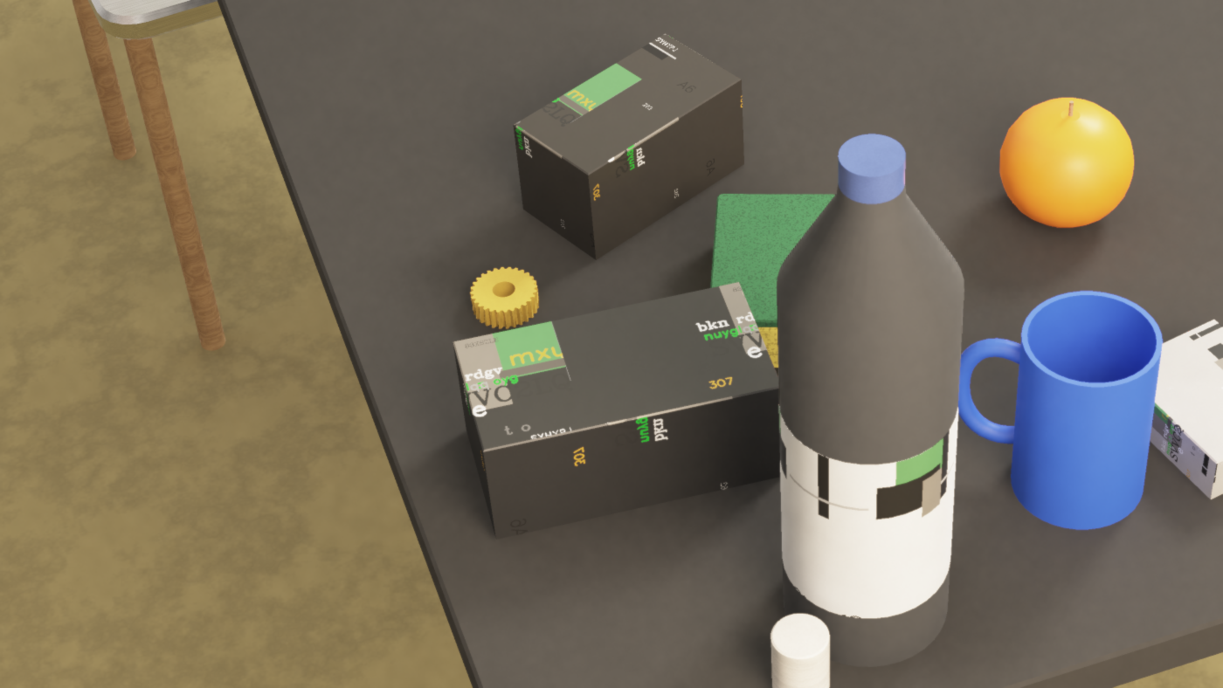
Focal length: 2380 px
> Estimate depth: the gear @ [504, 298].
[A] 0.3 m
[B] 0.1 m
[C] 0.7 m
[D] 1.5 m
[D]
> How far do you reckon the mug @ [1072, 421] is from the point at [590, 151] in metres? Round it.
0.4 m.
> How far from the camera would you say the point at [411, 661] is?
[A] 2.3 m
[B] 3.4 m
[A]
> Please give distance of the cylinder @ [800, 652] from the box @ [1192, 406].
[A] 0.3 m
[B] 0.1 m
[A]
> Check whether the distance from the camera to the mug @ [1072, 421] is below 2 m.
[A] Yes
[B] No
[A]
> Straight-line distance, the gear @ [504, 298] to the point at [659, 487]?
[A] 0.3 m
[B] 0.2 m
[B]
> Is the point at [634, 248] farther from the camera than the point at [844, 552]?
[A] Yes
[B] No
[A]
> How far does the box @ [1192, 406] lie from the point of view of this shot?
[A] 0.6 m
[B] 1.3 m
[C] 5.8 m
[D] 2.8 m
[B]
